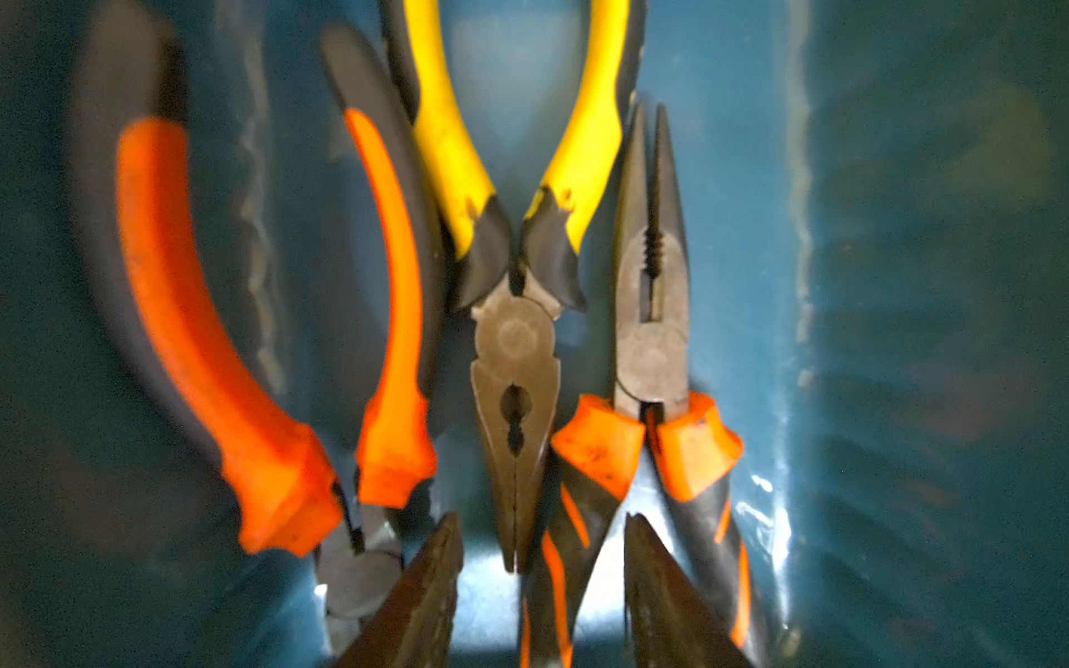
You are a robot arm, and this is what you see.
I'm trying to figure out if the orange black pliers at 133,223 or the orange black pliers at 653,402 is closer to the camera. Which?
That's the orange black pliers at 133,223.
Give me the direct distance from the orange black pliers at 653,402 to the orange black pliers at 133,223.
9.8 cm or so.
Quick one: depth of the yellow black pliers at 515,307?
8.6 cm, roughly.
